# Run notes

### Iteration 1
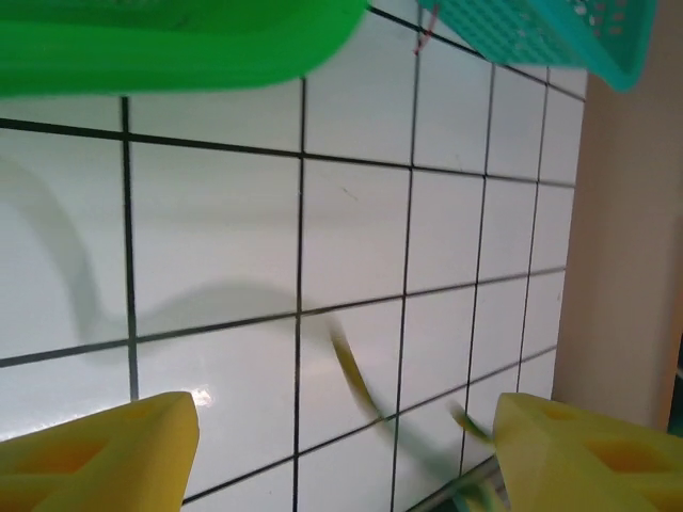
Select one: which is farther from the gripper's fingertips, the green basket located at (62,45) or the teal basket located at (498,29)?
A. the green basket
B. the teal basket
B

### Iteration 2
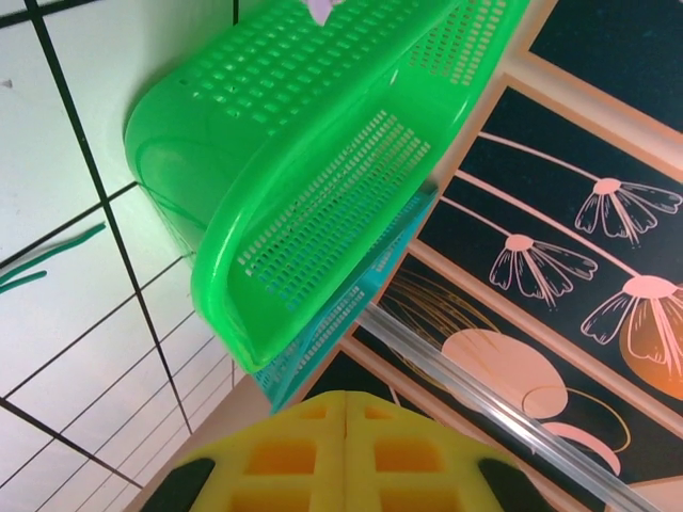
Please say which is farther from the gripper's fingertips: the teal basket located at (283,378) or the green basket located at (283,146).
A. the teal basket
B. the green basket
A
